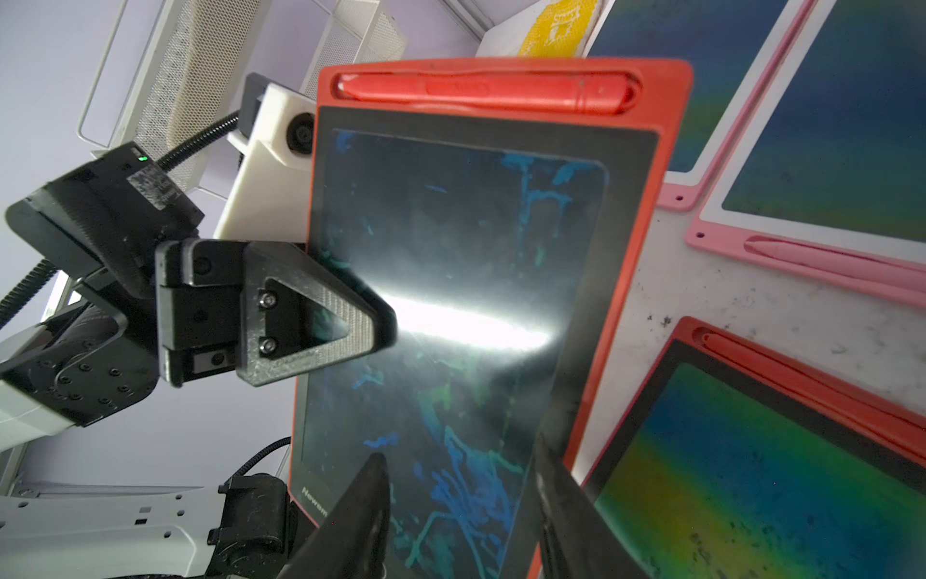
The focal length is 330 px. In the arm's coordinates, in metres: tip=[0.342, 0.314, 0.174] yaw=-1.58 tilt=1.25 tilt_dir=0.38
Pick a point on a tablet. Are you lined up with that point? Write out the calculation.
Tablet: at (750, 475)
Spot straight below the gripper: (511, 476)
Gap right in the image ≈ 0.039 m
Gap up in the image ≈ 0.008 m
Image right, in the arm's axes = (cos(yaw), sin(yaw)) = (cos(-1.58), sin(-1.58)) = (-0.009, -1.000)
Image up, in the arm's axes = (-sin(yaw), cos(yaw)) = (1.000, -0.009)
Move = gap right * image right + gap up * image up = 0.039 * (-0.009, -1.000) + 0.008 * (1.000, -0.009) = (0.008, -0.039) m
Goal = tip + move = (0.342, 0.314) + (0.008, -0.039) = (0.350, 0.275) m
Distance to move = sqrt(0.008^2 + (-0.039)^2) = 0.040 m
Lined up (within 0.02 m)? 0.040 >= 0.02, so no
